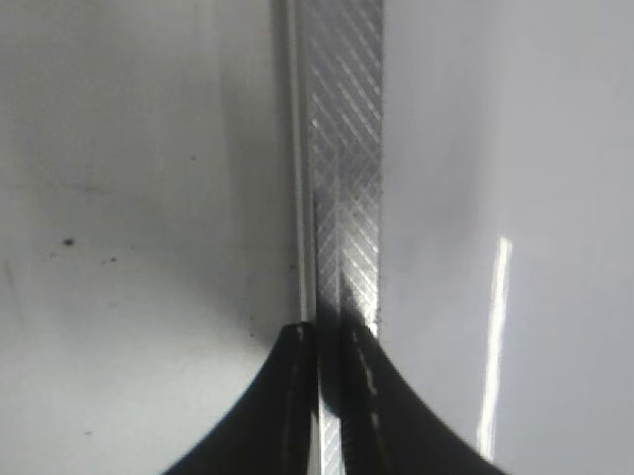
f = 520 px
**Question:** If I'm looking through this camera, how far away is pixel (71, 98)? Use centimetres.
**Answer:** 11.1 cm

**Question:** If I'm looking through this camera, how far away is pixel (401, 290)? Use centimetres.
**Answer:** 14.6 cm

**Question:** If I'm looking through this camera, how far away is pixel (547, 217)? Use centimetres.
**Answer:** 15.1 cm

**Question:** If I'm looking through this camera, how far away is pixel (223, 176)? Use centimetres.
**Answer:** 12.5 cm

**Question:** If I'm looking through this camera, how far away is pixel (170, 305)? Use centimetres.
**Answer:** 13.2 cm

**Question:** If I'm looking through this camera, how far away is pixel (193, 149)? Use centimetres.
**Answer:** 12.1 cm

